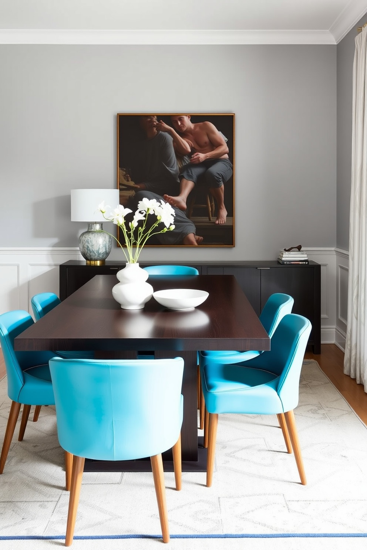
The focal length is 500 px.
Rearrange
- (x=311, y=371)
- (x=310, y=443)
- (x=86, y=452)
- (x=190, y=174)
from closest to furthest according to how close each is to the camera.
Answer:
1. (x=86, y=452)
2. (x=310, y=443)
3. (x=311, y=371)
4. (x=190, y=174)

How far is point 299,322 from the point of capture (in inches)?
91.2

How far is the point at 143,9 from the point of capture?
13.7 feet

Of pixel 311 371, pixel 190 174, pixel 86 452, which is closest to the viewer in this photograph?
pixel 86 452

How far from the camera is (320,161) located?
489cm

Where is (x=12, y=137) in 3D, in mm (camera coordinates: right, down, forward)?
(-1675, -1345, 4863)

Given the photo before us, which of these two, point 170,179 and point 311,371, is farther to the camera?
point 170,179

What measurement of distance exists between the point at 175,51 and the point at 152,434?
4043mm

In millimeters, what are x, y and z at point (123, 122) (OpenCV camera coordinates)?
(-588, -1487, 4828)

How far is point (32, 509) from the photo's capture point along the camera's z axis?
214 centimetres

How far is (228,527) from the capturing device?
201cm

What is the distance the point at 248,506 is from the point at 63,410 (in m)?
0.95

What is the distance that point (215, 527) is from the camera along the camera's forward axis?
6.61 ft

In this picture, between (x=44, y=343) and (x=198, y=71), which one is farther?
(x=198, y=71)

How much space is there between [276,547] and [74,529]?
0.77 m

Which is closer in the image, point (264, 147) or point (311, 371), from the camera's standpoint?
point (311, 371)

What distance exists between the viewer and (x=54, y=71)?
482cm

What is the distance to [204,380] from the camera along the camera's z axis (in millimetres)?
2400

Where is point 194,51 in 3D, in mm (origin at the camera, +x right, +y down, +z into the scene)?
(105, -2158, 4793)

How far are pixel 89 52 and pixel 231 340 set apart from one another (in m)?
3.90

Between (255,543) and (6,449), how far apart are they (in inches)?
50.4

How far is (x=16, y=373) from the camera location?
2322mm

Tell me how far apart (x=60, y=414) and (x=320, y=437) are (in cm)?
167
